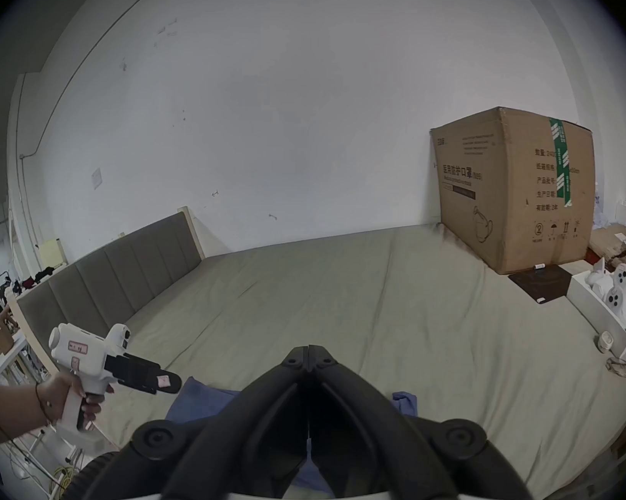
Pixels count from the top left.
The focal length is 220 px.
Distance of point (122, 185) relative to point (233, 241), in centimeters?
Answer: 119.6
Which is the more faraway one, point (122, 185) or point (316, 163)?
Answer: point (122, 185)
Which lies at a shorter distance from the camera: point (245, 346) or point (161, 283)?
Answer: point (245, 346)
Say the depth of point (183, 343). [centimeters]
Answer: 53.8
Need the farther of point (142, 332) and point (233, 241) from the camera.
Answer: point (233, 241)
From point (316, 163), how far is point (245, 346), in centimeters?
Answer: 93.7
